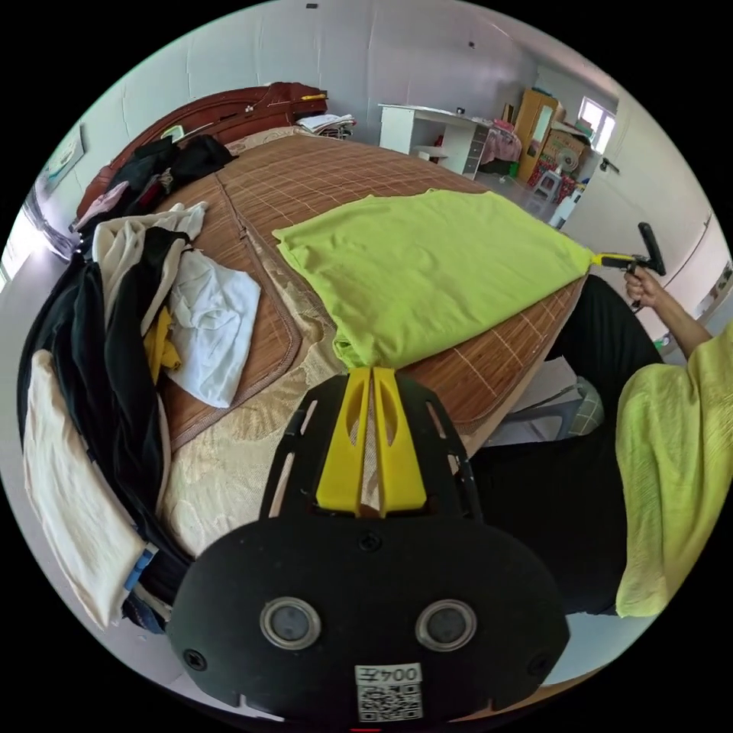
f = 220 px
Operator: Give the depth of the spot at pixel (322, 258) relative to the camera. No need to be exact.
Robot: around 313 millimetres
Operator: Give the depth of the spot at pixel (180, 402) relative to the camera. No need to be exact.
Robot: around 229 millimetres
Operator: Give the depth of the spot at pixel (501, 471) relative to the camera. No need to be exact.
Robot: around 212 millimetres
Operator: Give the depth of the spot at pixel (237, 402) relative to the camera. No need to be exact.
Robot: around 221 millimetres
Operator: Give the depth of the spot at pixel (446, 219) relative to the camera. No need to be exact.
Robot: around 379 millimetres
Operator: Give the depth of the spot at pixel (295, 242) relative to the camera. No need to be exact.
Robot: around 332 millimetres
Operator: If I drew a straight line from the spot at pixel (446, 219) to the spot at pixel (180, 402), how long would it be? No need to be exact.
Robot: around 585 millimetres
